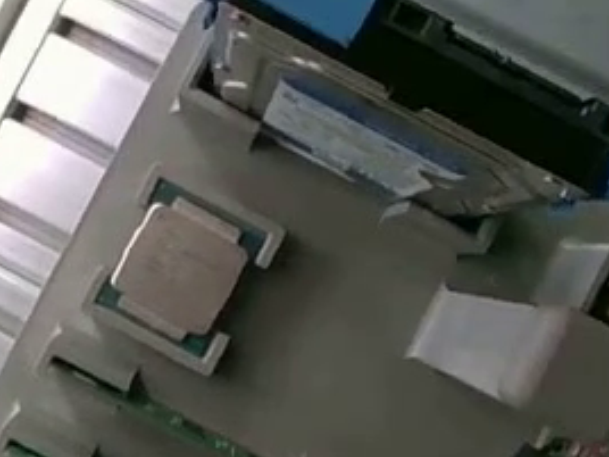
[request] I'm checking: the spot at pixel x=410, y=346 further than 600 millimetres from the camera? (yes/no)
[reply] No.
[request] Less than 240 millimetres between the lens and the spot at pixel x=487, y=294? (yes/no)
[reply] No.
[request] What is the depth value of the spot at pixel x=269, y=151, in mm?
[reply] Approximately 363 millimetres.
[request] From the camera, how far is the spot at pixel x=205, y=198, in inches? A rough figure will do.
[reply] Approximately 14 inches.
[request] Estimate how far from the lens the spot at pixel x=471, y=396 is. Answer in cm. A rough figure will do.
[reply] Approximately 37 centimetres.
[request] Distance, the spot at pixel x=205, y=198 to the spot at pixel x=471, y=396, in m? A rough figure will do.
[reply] Approximately 0.13 metres.
